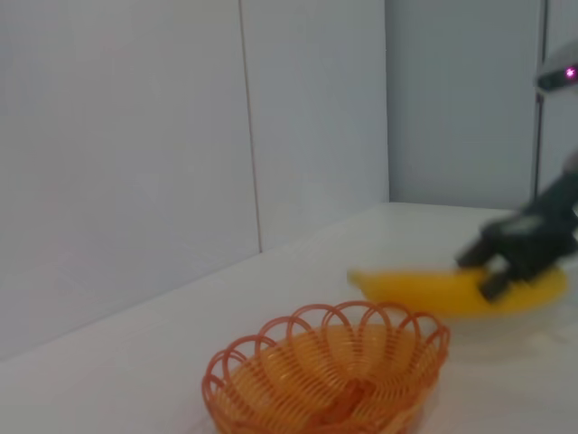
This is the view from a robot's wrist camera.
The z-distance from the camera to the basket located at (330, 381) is 39.5 centimeters.
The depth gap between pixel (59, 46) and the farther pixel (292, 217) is 30.8 centimeters.
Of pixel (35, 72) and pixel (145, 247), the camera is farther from pixel (145, 247).
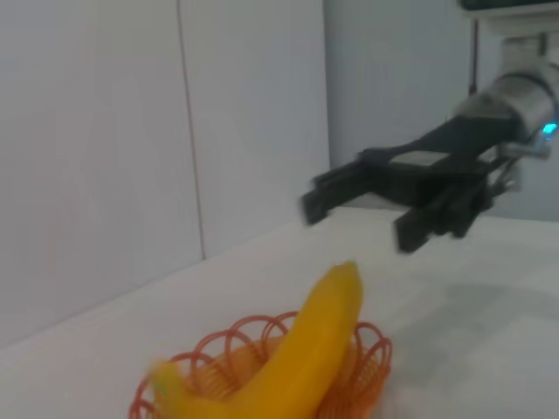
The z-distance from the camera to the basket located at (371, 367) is 36.3 centimeters.
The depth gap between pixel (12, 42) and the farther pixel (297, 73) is 41.5 centimeters.
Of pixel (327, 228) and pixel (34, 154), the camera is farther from pixel (327, 228).
